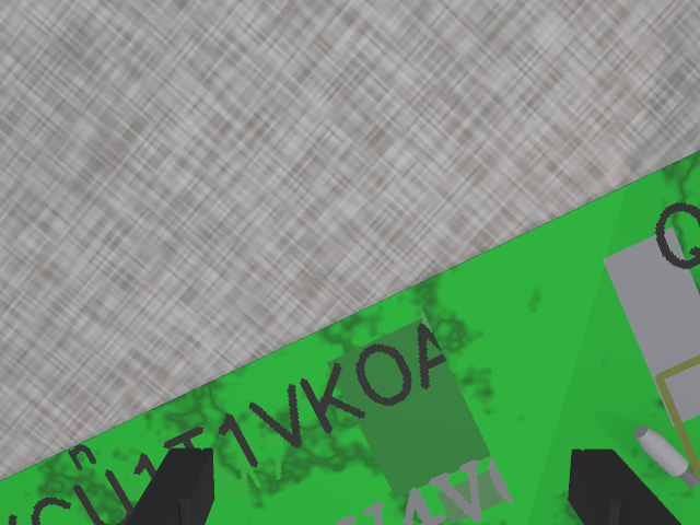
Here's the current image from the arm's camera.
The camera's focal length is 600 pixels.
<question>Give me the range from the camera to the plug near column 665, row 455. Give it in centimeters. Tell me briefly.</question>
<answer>The depth is 25.5 centimetres.</answer>
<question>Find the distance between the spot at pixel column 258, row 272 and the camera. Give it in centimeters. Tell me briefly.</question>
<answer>25.3 centimetres.</answer>
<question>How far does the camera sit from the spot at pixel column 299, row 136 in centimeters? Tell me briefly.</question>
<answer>24.4 centimetres from the camera.</answer>
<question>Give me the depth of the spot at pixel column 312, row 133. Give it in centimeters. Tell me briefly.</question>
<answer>Depth: 24.4 centimetres.</answer>
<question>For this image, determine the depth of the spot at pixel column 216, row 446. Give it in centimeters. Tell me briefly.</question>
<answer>It's 26.3 centimetres away.</answer>
